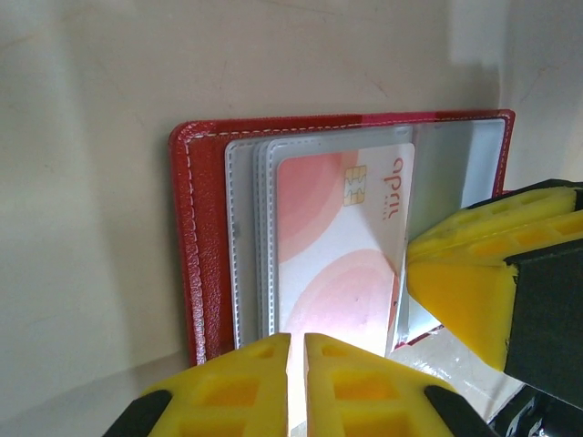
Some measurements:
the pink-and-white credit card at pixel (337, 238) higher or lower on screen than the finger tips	higher
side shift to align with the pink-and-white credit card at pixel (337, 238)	1.2cm to the right
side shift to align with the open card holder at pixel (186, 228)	2.5cm to the left
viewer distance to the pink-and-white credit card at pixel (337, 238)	10.6cm
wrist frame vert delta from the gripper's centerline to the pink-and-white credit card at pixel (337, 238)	2.1cm up
